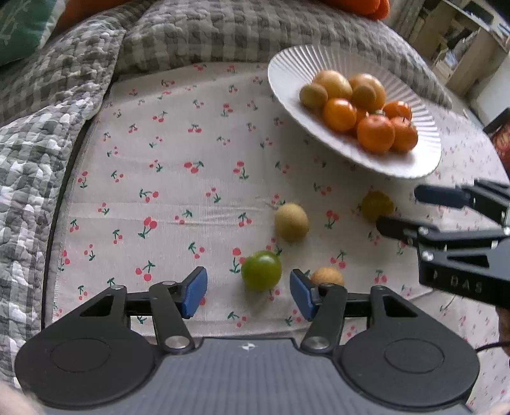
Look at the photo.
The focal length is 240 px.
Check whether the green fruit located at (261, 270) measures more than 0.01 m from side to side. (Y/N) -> Y
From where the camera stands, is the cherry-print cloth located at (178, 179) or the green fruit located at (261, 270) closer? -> It's the green fruit.
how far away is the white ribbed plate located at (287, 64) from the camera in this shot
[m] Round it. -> 0.22 m or so.
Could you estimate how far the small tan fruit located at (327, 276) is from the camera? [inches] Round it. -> Depth: 6 in.
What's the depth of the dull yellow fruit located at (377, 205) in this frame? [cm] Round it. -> The dull yellow fruit located at (377, 205) sits about 18 cm away.
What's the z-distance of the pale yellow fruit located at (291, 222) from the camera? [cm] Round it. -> About 17 cm.
